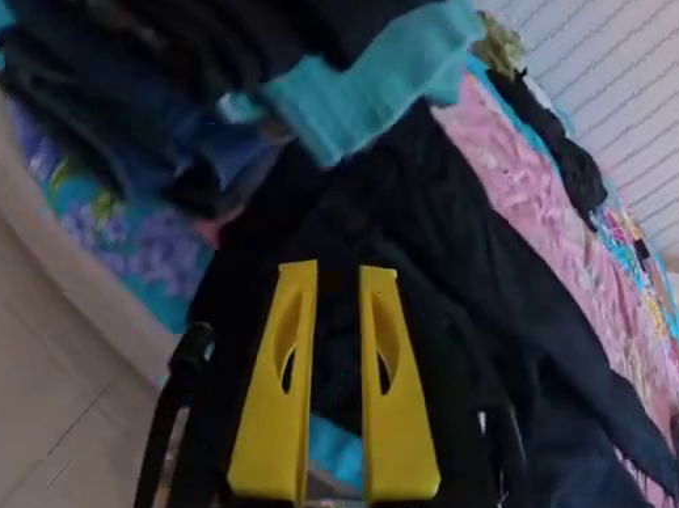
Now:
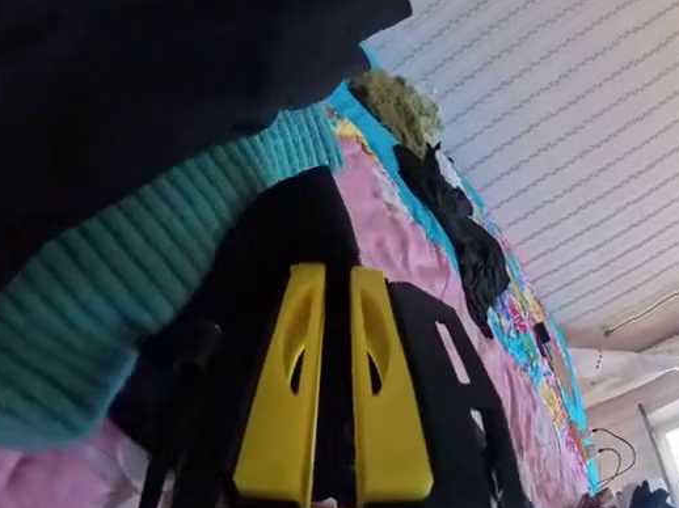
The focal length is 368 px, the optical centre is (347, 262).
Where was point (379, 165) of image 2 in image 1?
[479, 82]
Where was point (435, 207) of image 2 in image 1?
[532, 121]
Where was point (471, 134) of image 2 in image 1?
[556, 60]
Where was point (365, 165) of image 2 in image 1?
[468, 81]
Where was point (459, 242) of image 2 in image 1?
[557, 152]
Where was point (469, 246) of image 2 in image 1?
[567, 156]
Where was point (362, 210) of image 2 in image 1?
[472, 113]
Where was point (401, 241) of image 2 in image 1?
[510, 142]
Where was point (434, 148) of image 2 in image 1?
[521, 73]
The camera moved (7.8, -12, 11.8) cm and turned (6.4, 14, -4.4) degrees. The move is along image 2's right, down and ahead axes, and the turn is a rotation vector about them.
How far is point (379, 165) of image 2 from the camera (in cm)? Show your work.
Match in image 1: (479, 82)
Lens distortion: too large to triangulate
Estimated depth ≈ 89.2 cm
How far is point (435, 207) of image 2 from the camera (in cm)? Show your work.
Match in image 1: (532, 121)
Lens distortion: too large to triangulate
Estimated depth ≈ 107.9 cm
